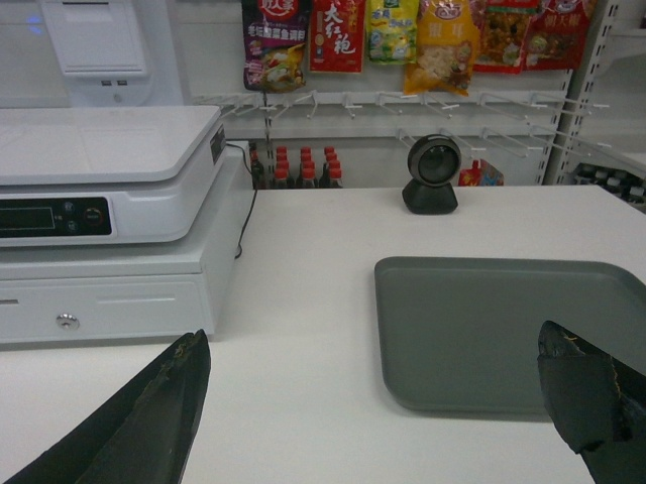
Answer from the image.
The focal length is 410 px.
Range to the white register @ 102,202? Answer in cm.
The white register @ 102,202 sits about 36.2 cm away.

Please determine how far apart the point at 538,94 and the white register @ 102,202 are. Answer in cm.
Approximately 121.9 cm.

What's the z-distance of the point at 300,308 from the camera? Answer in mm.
The depth is 496 mm.

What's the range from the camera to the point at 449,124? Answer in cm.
Looks like 121.3 cm.

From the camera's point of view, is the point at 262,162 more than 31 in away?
yes

